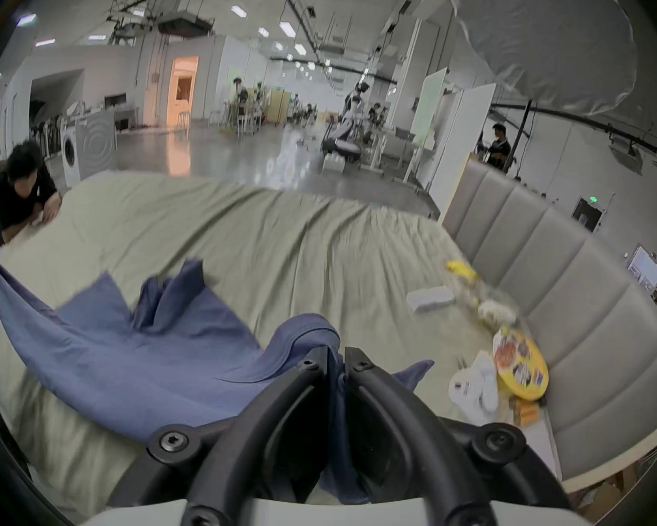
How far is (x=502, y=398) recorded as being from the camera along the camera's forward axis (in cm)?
30.6

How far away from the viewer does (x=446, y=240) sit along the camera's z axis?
83.0 cm

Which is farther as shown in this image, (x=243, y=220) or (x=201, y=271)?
(x=243, y=220)

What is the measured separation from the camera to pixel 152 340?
11.19 inches

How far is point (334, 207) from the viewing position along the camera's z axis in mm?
860

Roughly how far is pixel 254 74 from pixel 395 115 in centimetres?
438.0

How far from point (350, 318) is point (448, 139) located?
3.262 metres

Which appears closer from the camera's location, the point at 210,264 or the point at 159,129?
the point at 210,264

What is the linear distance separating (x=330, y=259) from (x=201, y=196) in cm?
55.3

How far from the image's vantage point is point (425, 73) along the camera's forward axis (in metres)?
3.736

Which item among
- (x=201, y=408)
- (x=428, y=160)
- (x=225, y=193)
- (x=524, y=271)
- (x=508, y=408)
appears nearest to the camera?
(x=201, y=408)

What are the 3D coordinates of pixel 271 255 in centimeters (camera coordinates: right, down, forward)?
(-14.3, -1.8, 55.2)

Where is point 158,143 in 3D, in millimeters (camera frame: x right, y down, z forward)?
(-3673, -2492, 3433)

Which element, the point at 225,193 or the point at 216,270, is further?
the point at 225,193

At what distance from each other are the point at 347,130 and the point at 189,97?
17.730 feet

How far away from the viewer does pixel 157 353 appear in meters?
0.272

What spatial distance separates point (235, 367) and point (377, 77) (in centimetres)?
729.9

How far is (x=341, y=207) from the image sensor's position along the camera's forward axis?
0.874 metres

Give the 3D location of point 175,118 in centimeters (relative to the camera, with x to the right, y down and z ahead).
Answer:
(-476.8, -434.7, 485.0)

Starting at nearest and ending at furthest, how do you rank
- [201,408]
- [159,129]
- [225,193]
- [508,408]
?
1. [201,408]
2. [508,408]
3. [225,193]
4. [159,129]

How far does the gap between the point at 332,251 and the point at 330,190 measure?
2.067m

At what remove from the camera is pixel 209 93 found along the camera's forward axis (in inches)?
184.36

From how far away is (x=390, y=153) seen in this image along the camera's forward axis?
4.779 m
